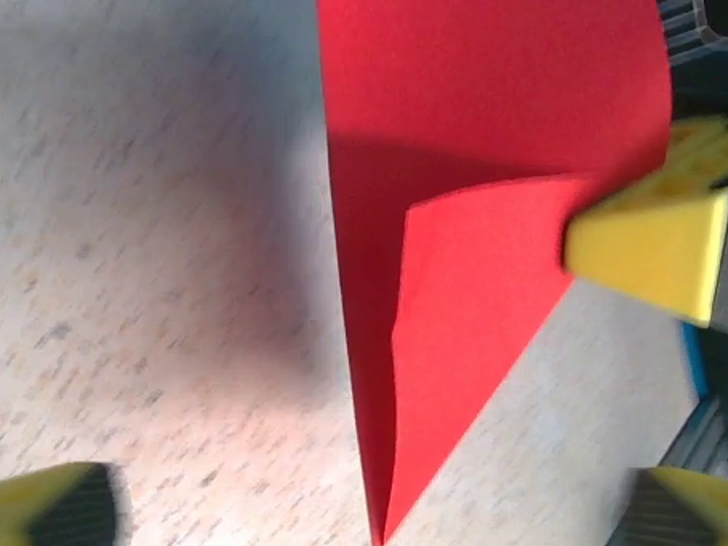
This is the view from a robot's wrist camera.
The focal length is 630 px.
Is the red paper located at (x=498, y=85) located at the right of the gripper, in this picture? yes
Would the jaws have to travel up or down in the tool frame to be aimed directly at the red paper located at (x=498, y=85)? up
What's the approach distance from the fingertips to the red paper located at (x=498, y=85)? about 8.9 centimetres
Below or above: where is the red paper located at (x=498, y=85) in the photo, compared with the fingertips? above
